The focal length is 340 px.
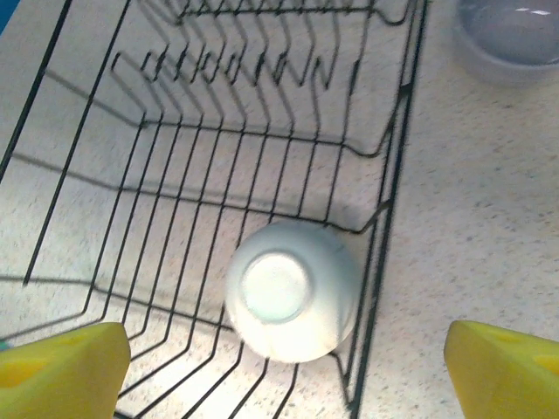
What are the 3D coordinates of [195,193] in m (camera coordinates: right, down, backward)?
(-0.093, -0.021, -0.372)

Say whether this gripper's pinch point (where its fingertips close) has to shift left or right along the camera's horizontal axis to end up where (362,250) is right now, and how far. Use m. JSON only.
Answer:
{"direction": "right", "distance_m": 0.073}

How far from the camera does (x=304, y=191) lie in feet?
1.111

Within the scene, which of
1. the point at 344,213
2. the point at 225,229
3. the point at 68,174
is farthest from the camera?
the point at 68,174

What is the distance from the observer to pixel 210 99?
397 mm

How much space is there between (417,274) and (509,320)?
0.251ft

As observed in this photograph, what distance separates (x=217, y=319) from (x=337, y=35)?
0.325m

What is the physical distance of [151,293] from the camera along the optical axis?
357mm

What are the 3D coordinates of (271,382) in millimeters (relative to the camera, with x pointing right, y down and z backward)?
(-9, 153, -305)

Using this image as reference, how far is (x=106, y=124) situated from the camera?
43.0 cm

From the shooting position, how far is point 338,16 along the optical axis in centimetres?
37.9

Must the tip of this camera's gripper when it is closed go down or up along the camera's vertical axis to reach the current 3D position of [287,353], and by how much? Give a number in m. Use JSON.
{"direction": "down", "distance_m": 0.066}

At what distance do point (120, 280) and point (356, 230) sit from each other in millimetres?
258

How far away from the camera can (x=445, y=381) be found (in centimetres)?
27.1

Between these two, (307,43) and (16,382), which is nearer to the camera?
(16,382)

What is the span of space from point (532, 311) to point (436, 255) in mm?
81

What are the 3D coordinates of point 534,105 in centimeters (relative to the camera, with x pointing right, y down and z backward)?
(22.8, -9.7, -30.3)

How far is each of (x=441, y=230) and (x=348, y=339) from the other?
4.94 inches

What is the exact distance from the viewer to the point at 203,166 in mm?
378

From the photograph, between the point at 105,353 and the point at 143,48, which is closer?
the point at 105,353

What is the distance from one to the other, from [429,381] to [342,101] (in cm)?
26.9

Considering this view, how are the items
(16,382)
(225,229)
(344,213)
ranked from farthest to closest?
(225,229) > (344,213) > (16,382)

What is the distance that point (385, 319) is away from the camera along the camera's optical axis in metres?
0.293

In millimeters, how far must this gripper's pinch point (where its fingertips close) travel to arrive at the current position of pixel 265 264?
147

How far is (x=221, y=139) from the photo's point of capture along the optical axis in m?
0.380

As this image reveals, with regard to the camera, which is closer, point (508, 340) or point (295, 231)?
point (508, 340)

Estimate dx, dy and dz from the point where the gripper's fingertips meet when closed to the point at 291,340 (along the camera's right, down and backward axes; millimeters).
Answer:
(6, 54, -143)
